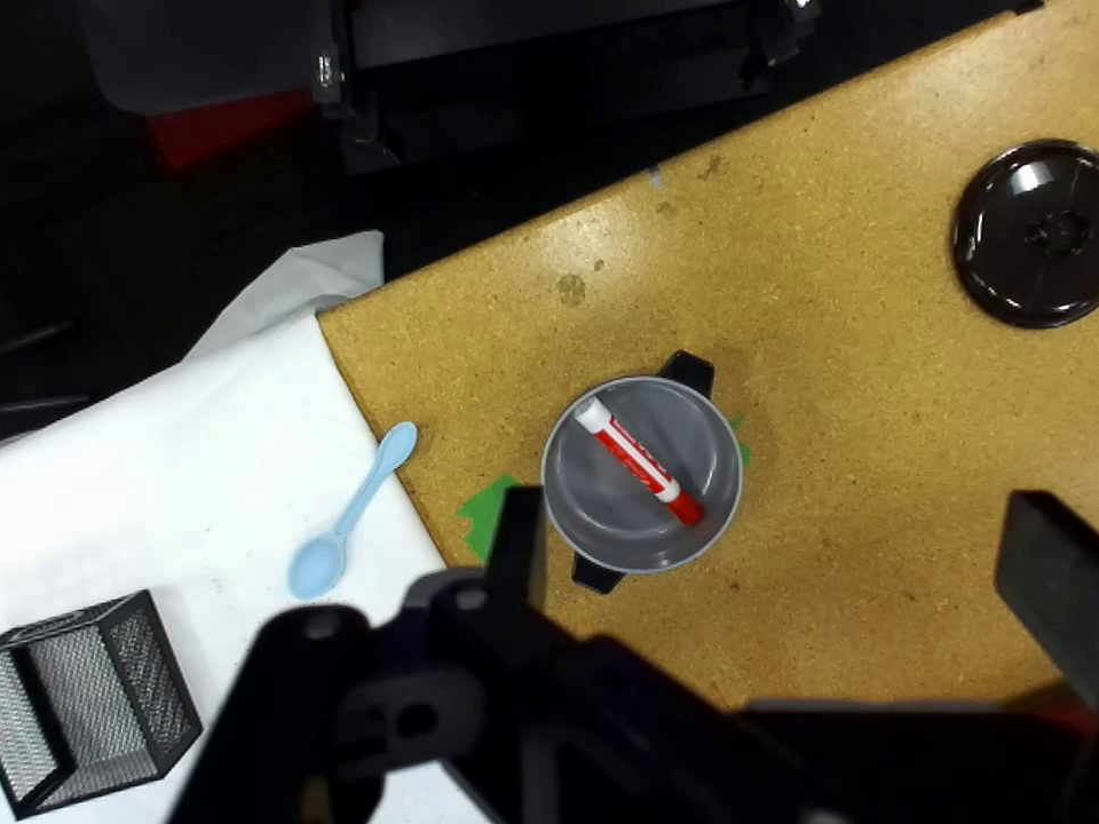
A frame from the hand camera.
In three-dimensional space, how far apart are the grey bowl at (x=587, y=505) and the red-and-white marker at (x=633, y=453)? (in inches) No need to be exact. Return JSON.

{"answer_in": 3}

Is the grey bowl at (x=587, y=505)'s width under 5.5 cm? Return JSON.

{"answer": false}

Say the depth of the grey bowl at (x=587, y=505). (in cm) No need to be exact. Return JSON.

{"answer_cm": 57}

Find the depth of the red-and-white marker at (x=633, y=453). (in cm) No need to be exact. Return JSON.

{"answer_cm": 52}

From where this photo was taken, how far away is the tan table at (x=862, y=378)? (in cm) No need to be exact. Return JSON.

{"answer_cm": 57}

